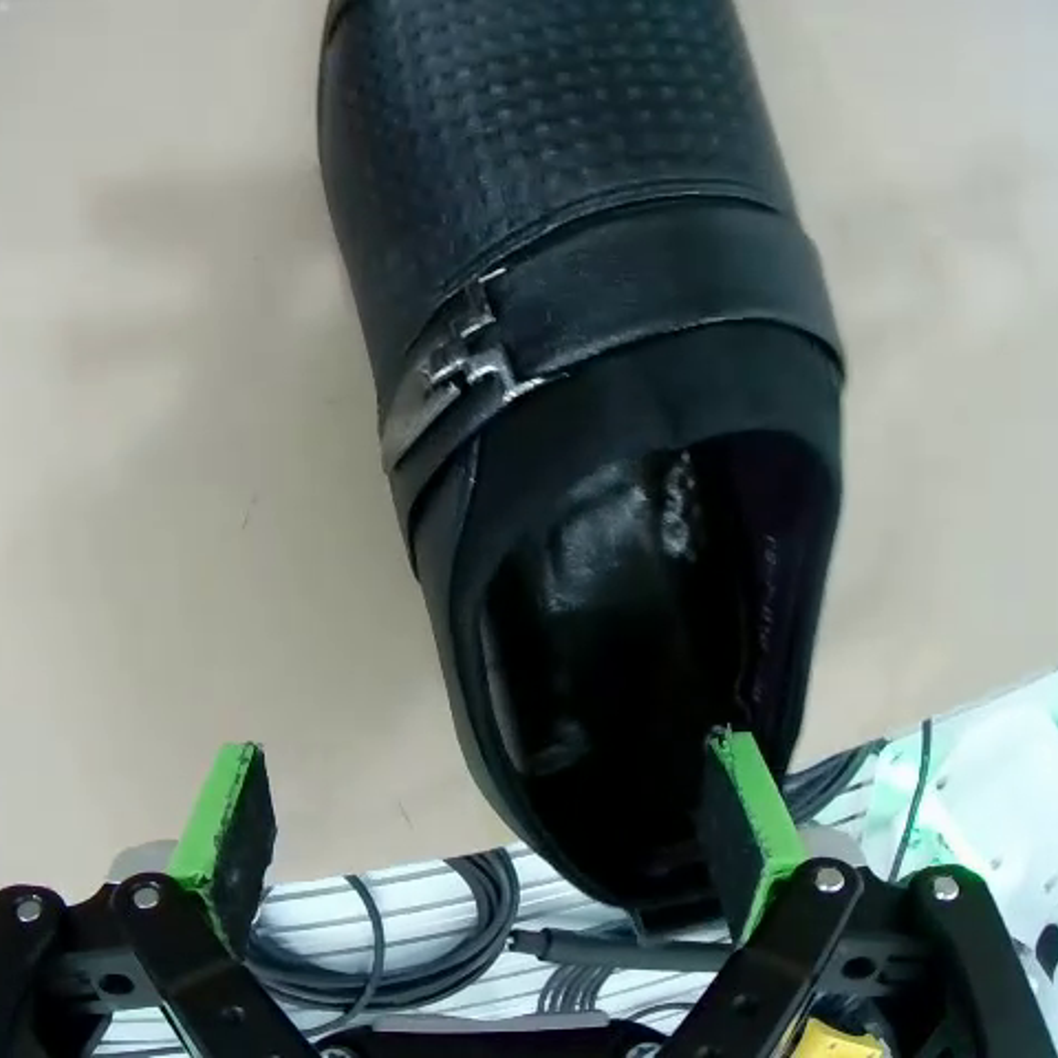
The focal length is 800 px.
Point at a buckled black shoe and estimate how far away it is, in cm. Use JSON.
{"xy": [585, 274], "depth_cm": 11.6}
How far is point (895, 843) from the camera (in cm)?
48.0
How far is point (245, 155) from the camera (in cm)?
17.1
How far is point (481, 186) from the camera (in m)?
0.13
